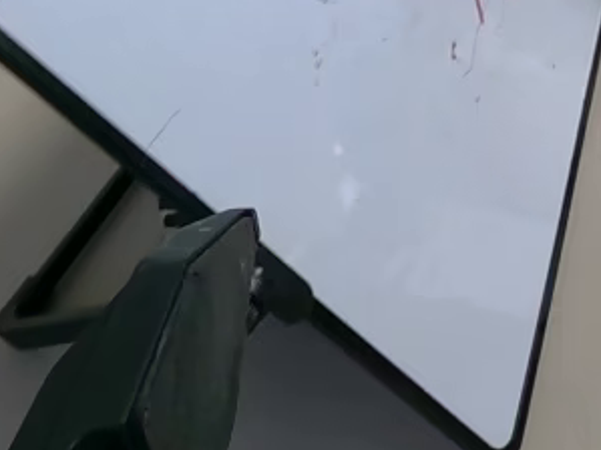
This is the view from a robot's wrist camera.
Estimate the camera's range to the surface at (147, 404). The camera is 8.3 centimeters from the surface at (147, 404).
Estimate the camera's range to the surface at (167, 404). The camera is 8.8 centimeters from the surface at (167, 404).
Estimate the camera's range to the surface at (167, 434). The camera is 8.7 centimeters from the surface at (167, 434).
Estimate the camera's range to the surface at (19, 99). The camera is 33.6 centimeters from the surface at (19, 99).
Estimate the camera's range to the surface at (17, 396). The camera is 25.2 centimeters from the surface at (17, 396).
